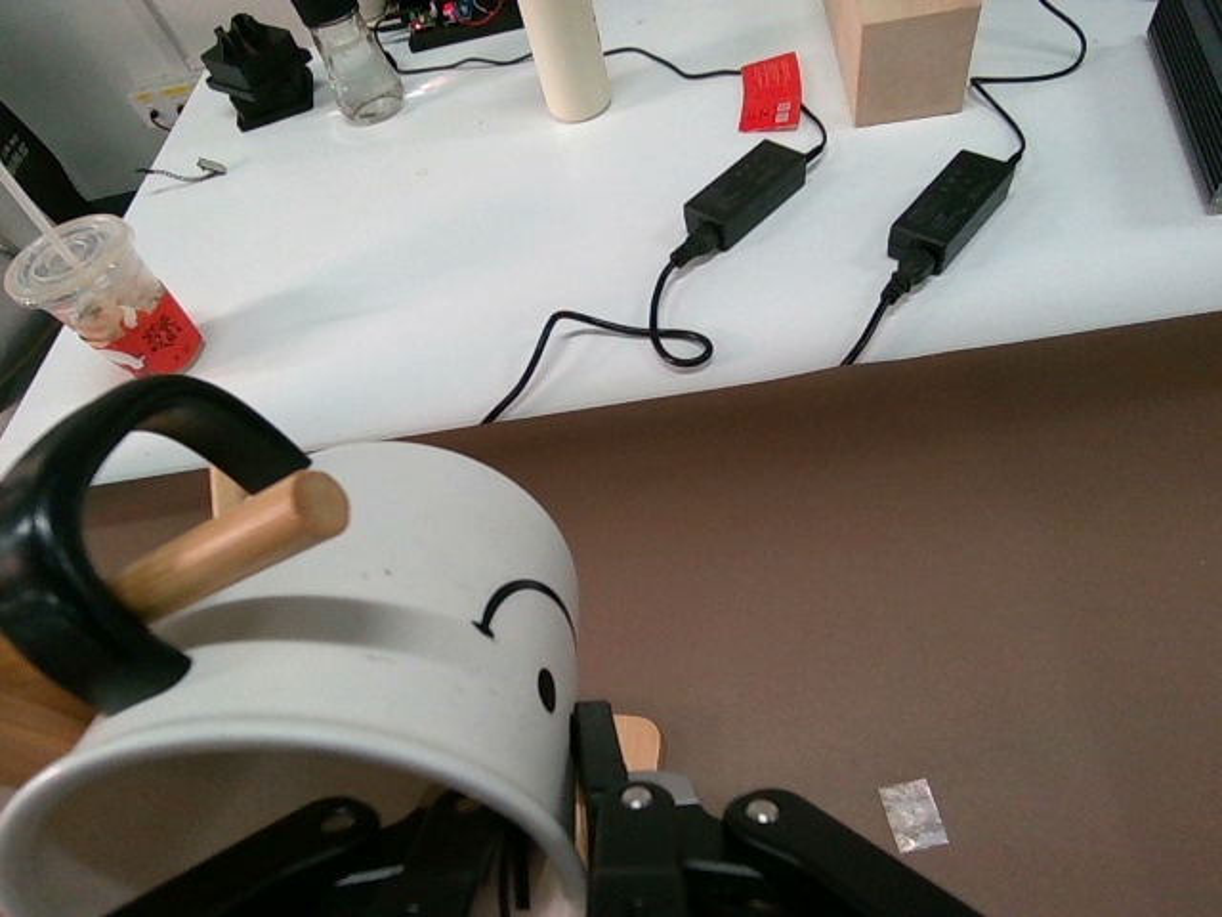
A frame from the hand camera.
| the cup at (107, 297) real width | 80 mm |
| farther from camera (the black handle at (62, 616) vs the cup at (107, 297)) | the cup |
